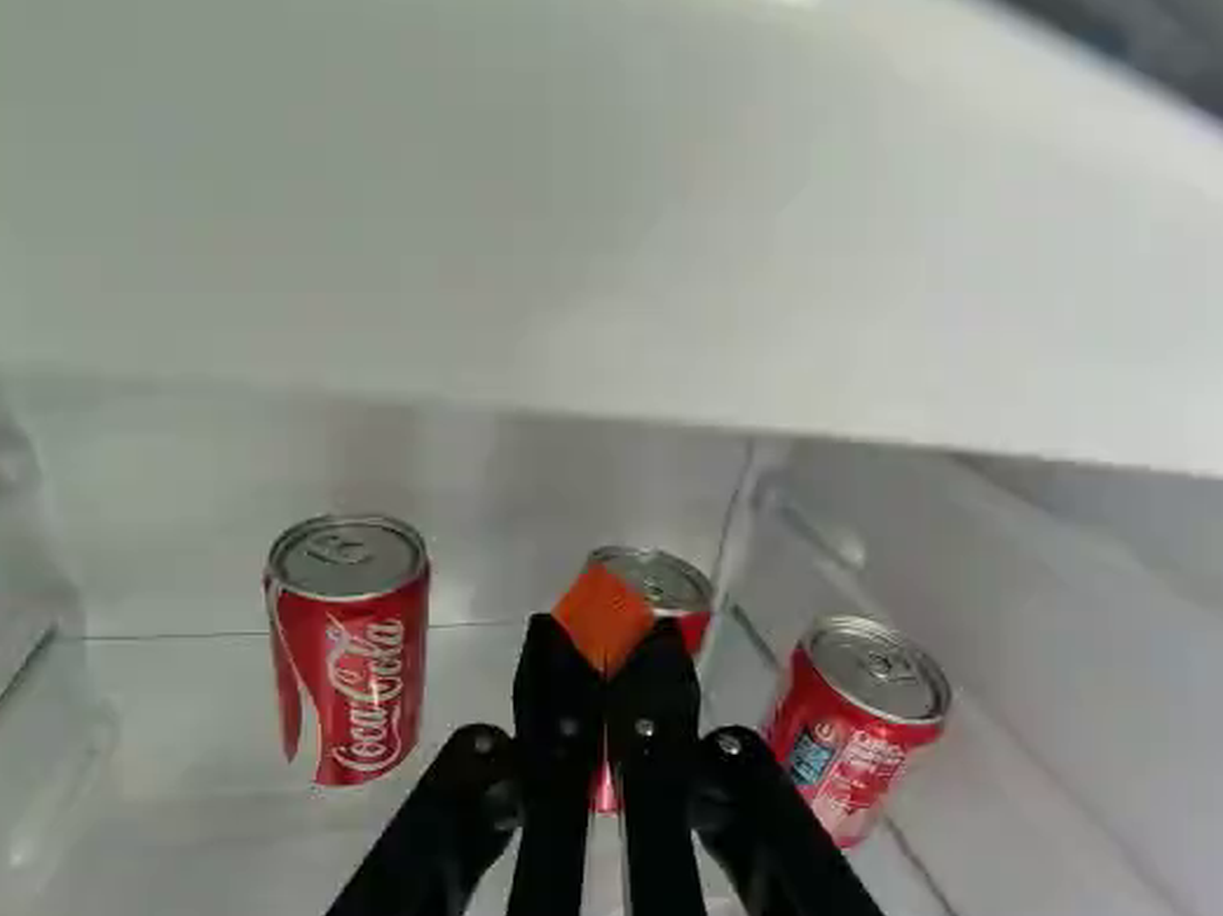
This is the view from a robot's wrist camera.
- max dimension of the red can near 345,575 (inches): 4.3
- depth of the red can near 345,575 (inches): 7.8
